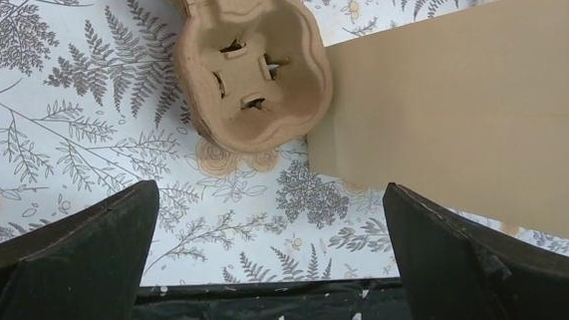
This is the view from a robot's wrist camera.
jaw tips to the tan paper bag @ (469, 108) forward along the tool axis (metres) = 0.067
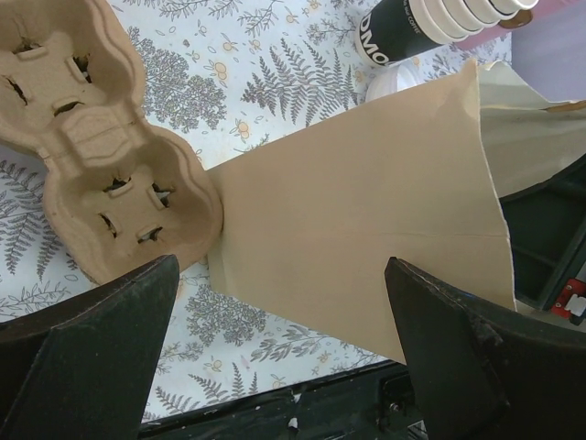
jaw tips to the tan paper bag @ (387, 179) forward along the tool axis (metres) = 0.022
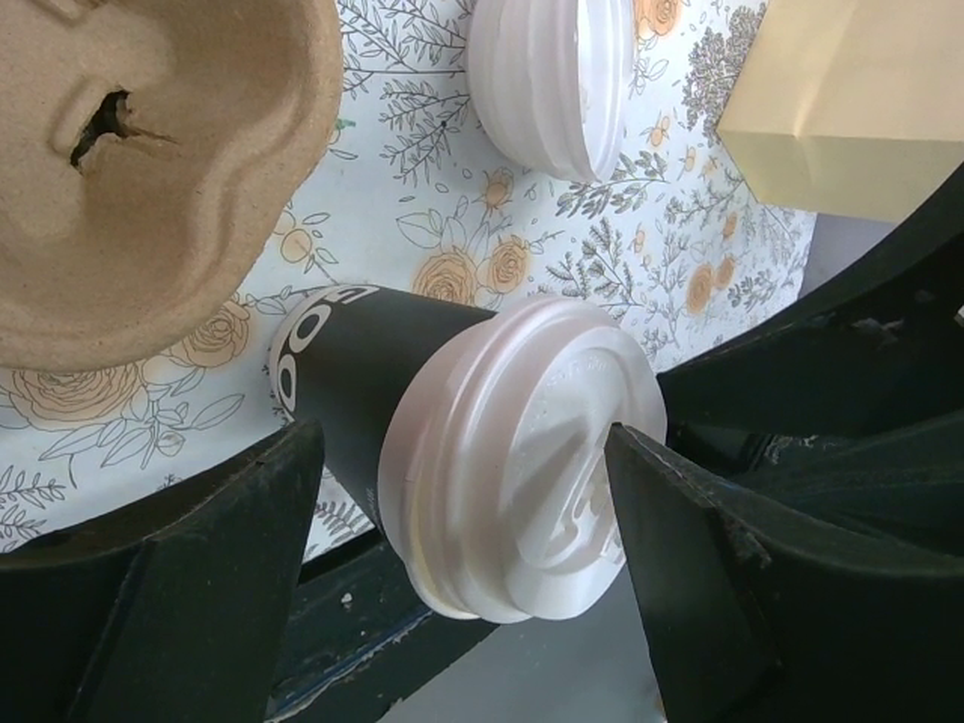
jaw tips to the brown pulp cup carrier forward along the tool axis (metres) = 0.042
